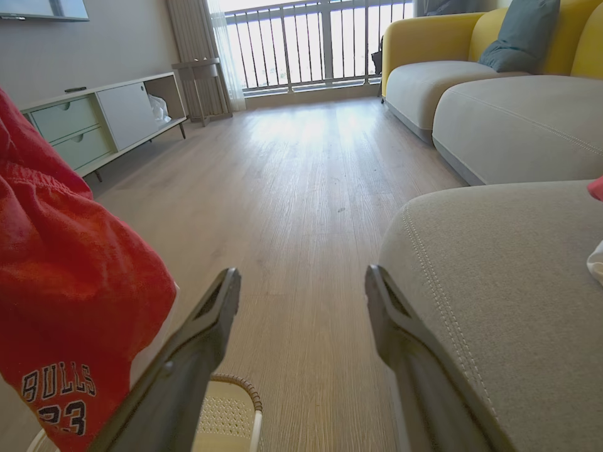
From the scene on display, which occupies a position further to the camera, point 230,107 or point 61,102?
point 230,107

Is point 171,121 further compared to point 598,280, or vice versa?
point 171,121

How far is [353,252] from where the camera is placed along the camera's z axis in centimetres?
94.8

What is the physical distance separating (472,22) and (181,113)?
2.19 metres

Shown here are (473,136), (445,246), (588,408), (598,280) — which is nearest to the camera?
(588,408)

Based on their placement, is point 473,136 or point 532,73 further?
point 532,73

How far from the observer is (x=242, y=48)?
10.800 ft

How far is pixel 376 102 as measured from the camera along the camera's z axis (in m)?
2.86

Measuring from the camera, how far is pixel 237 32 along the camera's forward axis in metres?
3.21

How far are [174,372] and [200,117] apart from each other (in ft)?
10.79

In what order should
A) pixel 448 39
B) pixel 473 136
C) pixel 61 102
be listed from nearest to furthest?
pixel 473 136
pixel 61 102
pixel 448 39

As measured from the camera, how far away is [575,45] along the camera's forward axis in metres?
1.29

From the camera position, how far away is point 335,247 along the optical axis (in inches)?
38.66

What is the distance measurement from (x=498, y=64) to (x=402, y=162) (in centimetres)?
68.1

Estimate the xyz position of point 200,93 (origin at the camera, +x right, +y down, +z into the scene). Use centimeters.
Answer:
(-97.3, -127.5, 298.2)

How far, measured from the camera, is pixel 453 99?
1279 millimetres

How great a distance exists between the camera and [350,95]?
128.79 inches

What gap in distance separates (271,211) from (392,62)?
1.89 m

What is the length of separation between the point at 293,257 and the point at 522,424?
78.7 centimetres

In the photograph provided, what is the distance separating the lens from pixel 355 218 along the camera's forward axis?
44.20 inches

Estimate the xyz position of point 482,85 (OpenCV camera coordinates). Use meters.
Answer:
(0.730, -0.571, 1.248)

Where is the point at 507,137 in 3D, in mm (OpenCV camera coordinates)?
(587, -254, 884)

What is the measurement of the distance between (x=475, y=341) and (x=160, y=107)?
2351 millimetres
